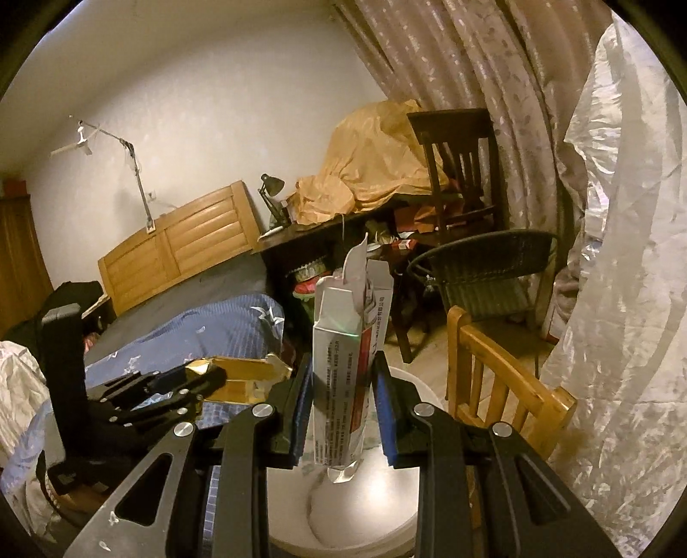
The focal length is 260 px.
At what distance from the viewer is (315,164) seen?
1.845 meters

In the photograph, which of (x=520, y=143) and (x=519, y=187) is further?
(x=519, y=187)

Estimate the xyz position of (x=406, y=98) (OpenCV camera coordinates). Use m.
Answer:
(0.405, -1.243, 1.316)

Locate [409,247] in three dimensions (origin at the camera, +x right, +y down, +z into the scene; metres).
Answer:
(0.267, -0.183, 1.037)

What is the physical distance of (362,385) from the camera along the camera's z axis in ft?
0.357

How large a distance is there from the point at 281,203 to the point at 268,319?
1.288 m

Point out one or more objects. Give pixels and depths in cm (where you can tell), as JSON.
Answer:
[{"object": "dark wicker chair", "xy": [485, 274], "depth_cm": 63.4}, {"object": "wooden chair", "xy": [498, 378], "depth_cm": 30.5}, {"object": "white plastic sheet", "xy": [622, 301]}]

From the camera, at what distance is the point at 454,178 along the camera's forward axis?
1.135 metres

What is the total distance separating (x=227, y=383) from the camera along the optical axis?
0.668 feet

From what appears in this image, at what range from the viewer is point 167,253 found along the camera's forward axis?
1.703 metres

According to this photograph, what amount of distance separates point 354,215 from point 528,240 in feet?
2.974

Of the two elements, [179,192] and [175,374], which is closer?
[175,374]

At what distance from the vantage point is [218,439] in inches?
2.51

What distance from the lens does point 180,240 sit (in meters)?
1.711

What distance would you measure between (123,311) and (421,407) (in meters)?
2.502

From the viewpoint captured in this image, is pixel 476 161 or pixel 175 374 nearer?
pixel 175 374

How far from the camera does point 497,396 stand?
0.310 meters

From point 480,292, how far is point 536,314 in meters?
0.329
